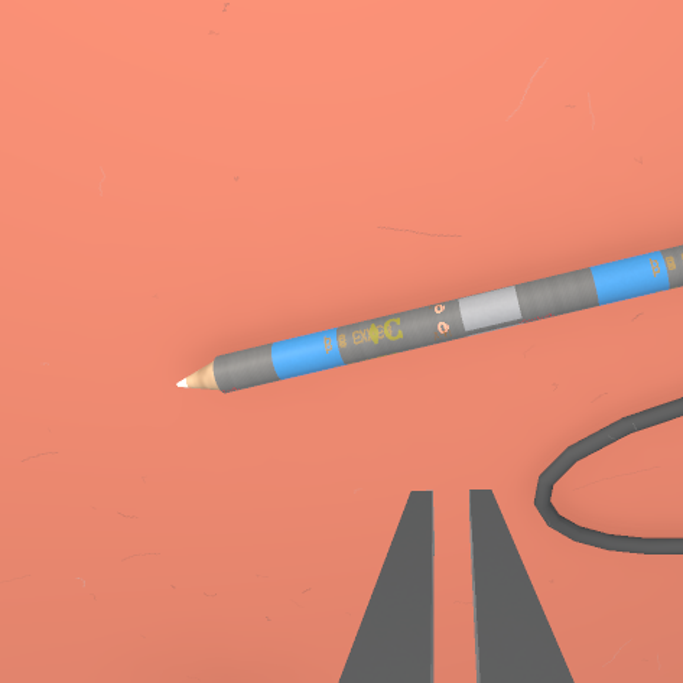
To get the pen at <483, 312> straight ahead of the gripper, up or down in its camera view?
Up.
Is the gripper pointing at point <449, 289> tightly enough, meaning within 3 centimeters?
Yep.
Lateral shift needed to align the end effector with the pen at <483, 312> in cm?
0.8 centimeters to the right.
